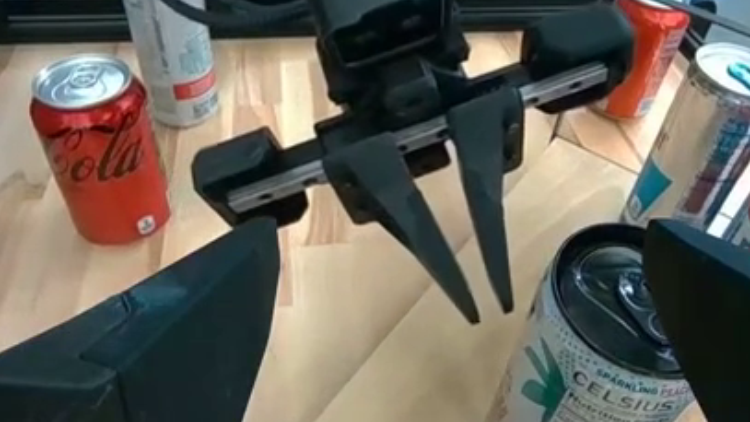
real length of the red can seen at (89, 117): 12.6 centimetres
